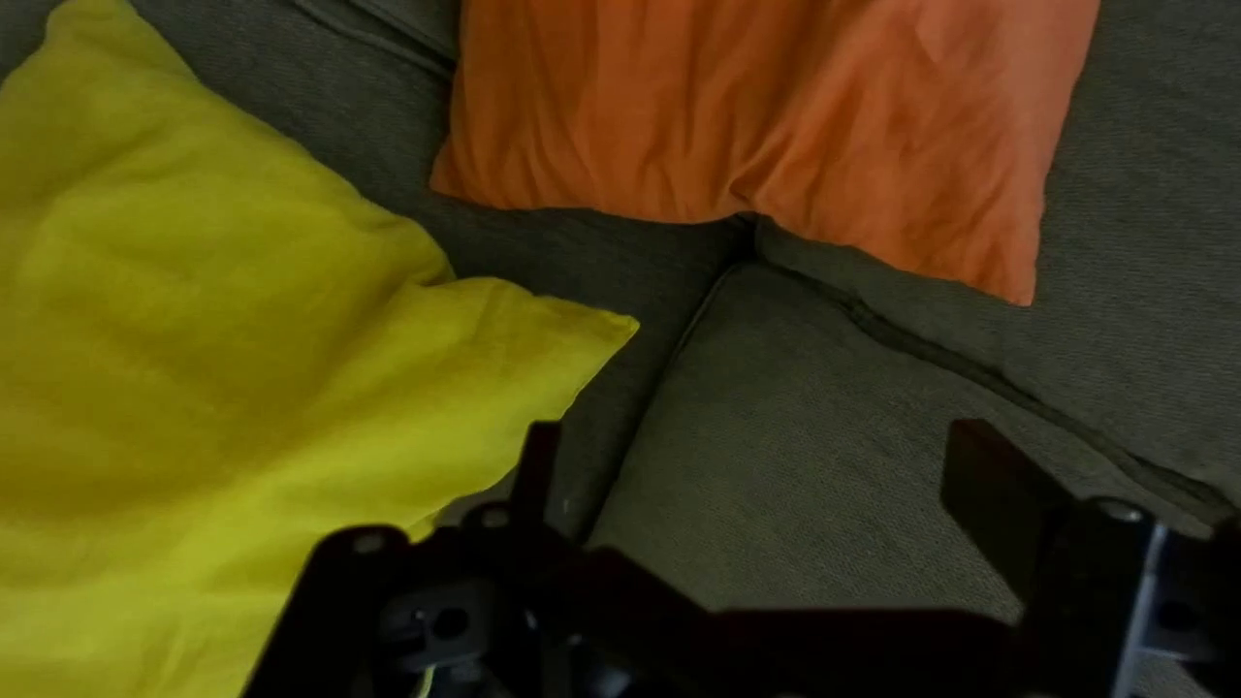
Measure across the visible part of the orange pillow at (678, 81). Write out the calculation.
Actual size ≈ 36.7 cm
Edge pixels: (460, 41), (1053, 152)
Size in the image = √((1053 - 460)² + (152 - 41)²) = 603 px
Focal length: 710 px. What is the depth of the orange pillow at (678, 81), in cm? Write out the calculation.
Depth = focal length · actual size / size in the image = 710 · 36.7 / 603 = 43.2 cm
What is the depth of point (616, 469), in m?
0.677
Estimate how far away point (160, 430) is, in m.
0.339
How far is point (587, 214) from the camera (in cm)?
57.9
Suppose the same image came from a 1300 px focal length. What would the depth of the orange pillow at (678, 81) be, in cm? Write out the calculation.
Depth = focal length · actual size / size in the image = 1300 · 36.7 / 603 = 79.1 cm
